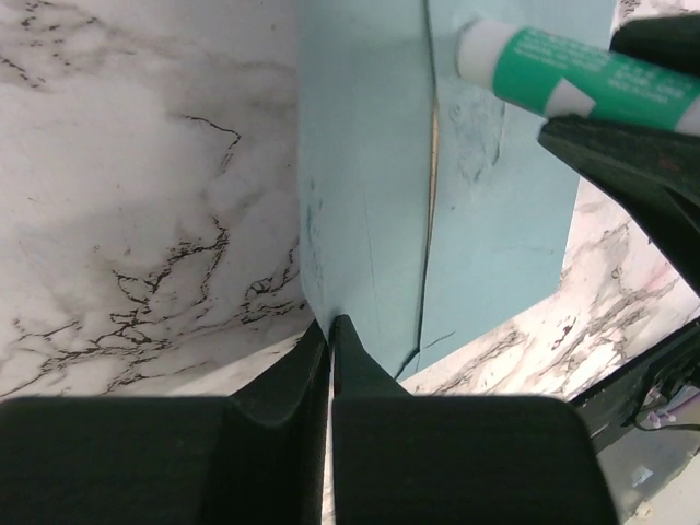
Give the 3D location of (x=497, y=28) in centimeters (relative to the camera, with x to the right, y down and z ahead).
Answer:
(4.0, -6.6, 11.8)

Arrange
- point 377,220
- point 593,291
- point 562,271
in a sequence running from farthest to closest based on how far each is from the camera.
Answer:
point 593,291
point 562,271
point 377,220

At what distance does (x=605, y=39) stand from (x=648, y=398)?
39.8cm

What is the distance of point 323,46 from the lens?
10.9 cm

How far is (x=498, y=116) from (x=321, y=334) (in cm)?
9.9

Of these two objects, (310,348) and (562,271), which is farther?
(562,271)

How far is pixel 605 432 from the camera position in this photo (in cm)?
42.6

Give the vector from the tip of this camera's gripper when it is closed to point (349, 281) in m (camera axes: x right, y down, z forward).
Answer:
(0.005, -0.014, 0.002)

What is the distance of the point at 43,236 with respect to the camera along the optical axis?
0.319ft

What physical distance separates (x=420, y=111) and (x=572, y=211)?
0.11 metres

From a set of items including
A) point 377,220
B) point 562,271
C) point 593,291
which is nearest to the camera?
point 377,220

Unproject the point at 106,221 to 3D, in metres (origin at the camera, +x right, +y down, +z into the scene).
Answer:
(-0.060, -0.011, 0.103)

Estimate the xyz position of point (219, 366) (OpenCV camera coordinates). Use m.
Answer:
(-0.044, 0.033, 0.141)

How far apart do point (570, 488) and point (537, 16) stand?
6.04 inches

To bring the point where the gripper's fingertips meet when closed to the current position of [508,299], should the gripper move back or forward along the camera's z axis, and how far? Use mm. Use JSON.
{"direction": "forward", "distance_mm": 62}

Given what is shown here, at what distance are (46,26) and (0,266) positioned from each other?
5.2 cm

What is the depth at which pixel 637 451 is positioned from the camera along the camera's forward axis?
551mm

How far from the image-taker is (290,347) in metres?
0.15

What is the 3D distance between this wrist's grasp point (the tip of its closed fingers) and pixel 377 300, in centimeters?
2.2

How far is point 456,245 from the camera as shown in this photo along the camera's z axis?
172mm

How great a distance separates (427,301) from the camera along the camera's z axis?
0.585 feet

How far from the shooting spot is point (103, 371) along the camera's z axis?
4.75 inches

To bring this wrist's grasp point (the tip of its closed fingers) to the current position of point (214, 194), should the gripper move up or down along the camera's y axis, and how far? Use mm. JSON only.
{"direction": "up", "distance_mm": 38}

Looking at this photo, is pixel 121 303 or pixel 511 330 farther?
pixel 511 330

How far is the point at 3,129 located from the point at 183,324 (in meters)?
0.06

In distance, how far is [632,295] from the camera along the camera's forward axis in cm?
29.8

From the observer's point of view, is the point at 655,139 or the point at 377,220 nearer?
the point at 655,139
